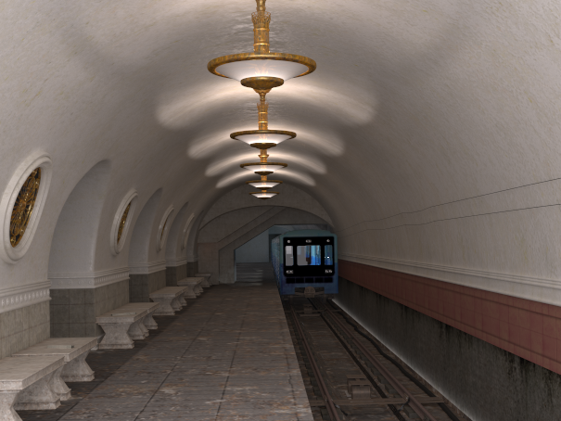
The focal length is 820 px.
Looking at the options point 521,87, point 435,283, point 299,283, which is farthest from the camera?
point 299,283

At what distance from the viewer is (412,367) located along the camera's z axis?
1676cm

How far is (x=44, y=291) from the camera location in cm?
1011

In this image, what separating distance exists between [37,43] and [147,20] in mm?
1440

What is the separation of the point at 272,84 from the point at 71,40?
179 centimetres

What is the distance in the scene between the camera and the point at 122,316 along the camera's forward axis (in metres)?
13.1

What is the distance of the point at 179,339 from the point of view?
14112 mm

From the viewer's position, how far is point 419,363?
1593 centimetres

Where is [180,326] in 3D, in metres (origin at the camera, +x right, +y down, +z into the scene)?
(-1.99, 2.32, 16.34)

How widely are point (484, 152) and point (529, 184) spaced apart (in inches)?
41.4

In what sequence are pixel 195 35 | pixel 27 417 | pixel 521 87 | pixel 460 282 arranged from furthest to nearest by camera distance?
pixel 460 282
pixel 195 35
pixel 27 417
pixel 521 87

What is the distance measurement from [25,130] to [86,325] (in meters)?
5.74

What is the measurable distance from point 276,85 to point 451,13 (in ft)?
5.59

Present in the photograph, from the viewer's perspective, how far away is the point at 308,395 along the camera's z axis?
14.2 meters

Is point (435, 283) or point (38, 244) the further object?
point (435, 283)

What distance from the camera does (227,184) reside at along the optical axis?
28.2m

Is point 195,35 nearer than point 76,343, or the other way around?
point 195,35

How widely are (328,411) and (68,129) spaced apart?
19.4 feet

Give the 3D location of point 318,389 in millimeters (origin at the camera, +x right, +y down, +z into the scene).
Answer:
(664, 3132, 14254)

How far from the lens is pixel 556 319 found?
806 cm

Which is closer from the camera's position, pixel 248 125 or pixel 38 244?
pixel 38 244

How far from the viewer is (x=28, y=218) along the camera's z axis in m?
9.12

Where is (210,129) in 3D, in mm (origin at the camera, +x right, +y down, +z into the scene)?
(-1323, -1524, 15558)
